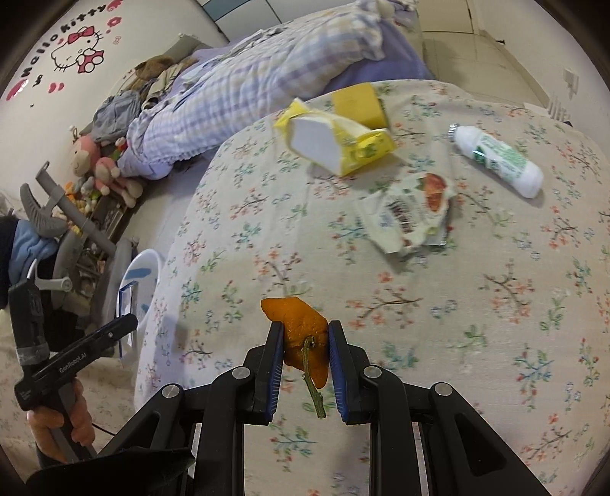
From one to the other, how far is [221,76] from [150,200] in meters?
1.25

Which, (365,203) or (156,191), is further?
(156,191)

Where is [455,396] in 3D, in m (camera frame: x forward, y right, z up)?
(0.060, 0.051, -0.043)

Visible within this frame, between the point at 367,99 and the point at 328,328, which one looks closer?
the point at 328,328

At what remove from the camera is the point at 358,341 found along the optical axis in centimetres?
17.8

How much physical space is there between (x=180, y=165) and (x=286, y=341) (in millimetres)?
1494

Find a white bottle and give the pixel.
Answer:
[500,160]

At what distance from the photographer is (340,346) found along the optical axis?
0.10 meters

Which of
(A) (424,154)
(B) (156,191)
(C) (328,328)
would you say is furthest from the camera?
(B) (156,191)

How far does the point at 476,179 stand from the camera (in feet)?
0.60

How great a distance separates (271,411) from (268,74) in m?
0.53

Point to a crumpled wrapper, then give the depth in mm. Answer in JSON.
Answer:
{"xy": [408, 213], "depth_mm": 192}

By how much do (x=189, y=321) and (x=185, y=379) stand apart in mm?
74

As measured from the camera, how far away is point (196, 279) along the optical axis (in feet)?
0.94

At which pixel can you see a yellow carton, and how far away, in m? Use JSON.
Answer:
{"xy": [336, 140], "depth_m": 0.200}

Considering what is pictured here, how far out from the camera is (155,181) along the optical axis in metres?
1.44

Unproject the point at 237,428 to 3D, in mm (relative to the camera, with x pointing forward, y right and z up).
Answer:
(55, -20, -47)

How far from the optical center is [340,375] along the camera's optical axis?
0.08m

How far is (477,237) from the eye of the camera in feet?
0.55

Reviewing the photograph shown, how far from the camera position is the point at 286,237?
0.25 metres

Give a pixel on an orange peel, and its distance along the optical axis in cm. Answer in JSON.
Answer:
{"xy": [305, 336], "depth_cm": 11.0}
